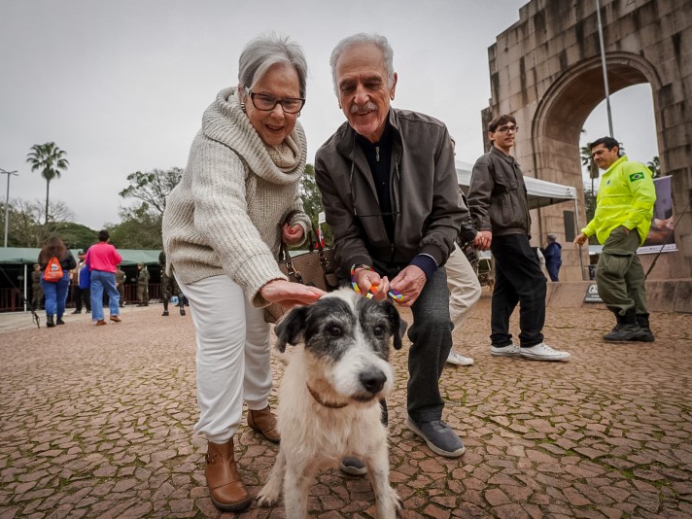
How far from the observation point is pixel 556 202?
14.5 meters

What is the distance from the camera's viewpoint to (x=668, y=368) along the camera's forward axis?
4170 millimetres

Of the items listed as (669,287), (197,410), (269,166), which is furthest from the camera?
(669,287)

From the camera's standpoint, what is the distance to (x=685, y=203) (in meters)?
12.2

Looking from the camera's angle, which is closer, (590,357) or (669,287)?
(590,357)

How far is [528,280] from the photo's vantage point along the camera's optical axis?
181 inches

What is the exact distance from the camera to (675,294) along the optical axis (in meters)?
8.37

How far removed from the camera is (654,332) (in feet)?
20.7

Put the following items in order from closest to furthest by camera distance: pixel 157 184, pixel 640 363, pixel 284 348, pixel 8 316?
pixel 284 348 < pixel 640 363 < pixel 8 316 < pixel 157 184

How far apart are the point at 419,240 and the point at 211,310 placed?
152cm

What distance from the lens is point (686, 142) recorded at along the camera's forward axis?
482 inches

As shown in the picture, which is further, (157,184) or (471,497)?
(157,184)

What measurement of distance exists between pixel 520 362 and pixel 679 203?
12248 mm

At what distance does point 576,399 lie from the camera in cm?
338

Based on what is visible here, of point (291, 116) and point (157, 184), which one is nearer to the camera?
point (291, 116)

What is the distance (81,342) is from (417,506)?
845 cm

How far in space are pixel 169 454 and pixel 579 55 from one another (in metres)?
19.1

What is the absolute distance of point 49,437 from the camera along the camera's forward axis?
9.66ft

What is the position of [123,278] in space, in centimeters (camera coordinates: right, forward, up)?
(-1266, 1967, -107)

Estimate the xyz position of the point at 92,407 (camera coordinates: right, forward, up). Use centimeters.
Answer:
(-268, 363, -156)

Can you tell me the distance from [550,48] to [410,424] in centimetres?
1863

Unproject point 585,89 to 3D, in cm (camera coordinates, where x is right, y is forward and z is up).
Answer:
(1038, 1586, 738)

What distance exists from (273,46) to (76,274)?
64.1 ft
